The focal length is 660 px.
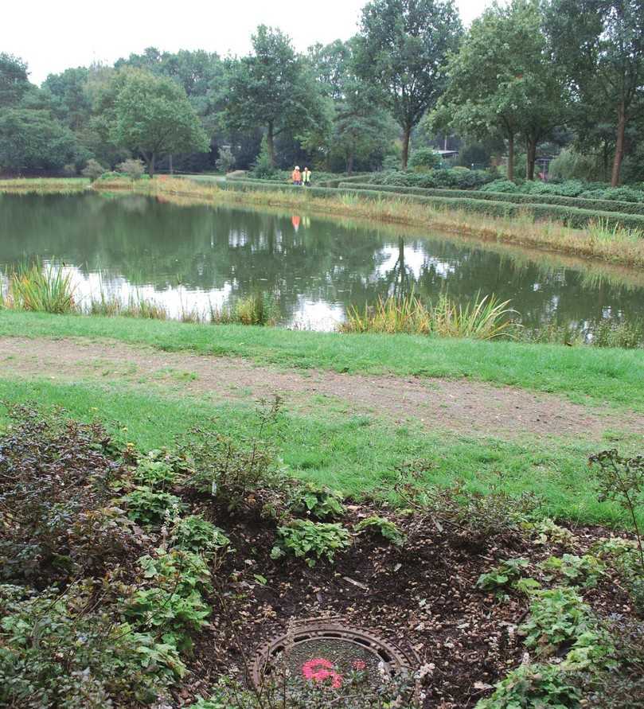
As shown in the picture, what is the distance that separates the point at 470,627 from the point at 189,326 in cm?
615

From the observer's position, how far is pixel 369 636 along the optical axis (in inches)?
116

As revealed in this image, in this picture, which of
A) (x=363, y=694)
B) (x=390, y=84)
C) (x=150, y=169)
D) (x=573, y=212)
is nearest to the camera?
(x=363, y=694)

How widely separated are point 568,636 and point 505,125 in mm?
30892

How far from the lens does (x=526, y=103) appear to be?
27.8 m

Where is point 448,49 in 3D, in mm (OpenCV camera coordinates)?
(6935, -16705, 36406)

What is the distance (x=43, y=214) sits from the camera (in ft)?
93.0

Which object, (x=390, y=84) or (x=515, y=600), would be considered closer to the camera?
(x=515, y=600)

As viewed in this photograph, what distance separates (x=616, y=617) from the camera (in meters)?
2.56

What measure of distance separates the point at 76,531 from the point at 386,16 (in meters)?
42.1

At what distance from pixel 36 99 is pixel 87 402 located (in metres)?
64.3

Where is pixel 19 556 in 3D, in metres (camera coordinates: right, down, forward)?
(-1.22, 0.81, 2.67)

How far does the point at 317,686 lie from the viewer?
2260mm

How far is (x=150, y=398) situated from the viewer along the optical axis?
5.50 m

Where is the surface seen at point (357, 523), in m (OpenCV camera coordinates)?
(0.20, 0.95, 3.74)

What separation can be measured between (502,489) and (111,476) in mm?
2286

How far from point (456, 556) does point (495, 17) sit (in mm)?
31265

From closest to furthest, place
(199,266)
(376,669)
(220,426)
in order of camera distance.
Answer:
(376,669)
(220,426)
(199,266)

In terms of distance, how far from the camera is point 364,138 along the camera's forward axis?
44.7m

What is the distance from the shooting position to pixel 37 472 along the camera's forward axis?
327cm

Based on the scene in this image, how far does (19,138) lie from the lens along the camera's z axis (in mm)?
53938

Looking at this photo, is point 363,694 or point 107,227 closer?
point 363,694

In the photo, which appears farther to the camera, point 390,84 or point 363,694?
point 390,84
